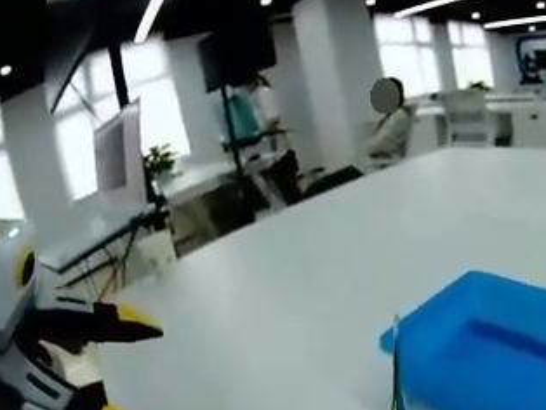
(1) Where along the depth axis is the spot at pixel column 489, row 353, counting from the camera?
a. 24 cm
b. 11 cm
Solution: a
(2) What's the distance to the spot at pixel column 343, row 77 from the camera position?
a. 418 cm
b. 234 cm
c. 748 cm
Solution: a
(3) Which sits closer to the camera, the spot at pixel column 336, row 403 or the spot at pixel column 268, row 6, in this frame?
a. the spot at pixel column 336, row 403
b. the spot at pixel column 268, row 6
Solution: a
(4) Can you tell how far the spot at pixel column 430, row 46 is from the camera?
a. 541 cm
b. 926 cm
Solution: a
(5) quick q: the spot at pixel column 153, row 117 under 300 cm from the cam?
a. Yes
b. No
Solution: b
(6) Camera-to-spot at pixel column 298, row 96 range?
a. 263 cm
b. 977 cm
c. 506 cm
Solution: c
